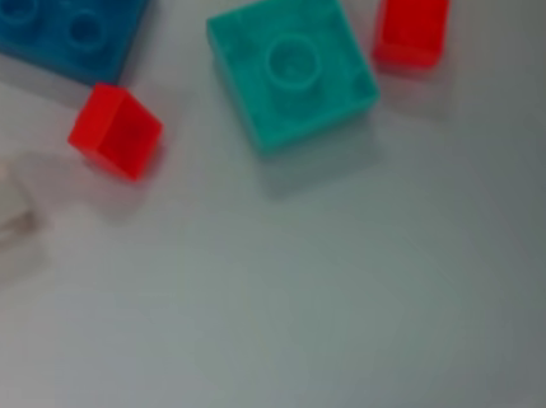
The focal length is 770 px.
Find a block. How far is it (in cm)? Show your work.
Pixel: (294, 71)
Endpoints: (230, 90), (353, 36)
Apparent size = √((353 - 230)² + (90 - 36)²) = 134 px
Real size ≈ 3.2 cm
Depth = focal length × real size / apparent size = 770 × 3.2 / 134 = 18.4 cm
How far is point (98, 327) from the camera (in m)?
0.18
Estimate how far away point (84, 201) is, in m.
0.18
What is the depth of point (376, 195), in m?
0.19
